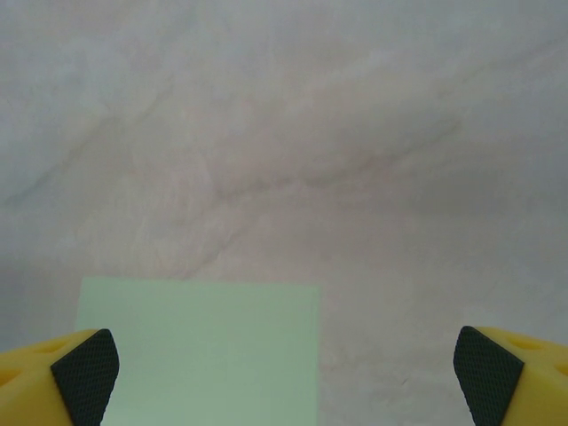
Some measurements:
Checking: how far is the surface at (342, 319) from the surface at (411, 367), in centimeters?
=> From the surface at (342, 319) to the surface at (411, 367) it is 4.1 cm.
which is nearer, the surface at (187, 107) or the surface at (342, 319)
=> Of the surface at (187, 107) and the surface at (342, 319), the shallower in depth is the surface at (342, 319).
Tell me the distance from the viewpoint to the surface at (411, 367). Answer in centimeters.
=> Looking through the camera, the surface at (411, 367) is about 17.2 cm away.
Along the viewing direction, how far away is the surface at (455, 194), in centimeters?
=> In this image, the depth of the surface at (455, 194) is roughly 18.4 cm.
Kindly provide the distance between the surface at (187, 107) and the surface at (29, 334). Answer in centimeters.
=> distance from the surface at (187, 107) to the surface at (29, 334) is roughly 22.2 cm
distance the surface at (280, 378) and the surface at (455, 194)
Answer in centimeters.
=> Going straight from the surface at (280, 378) to the surface at (455, 194) covers 13.9 cm.
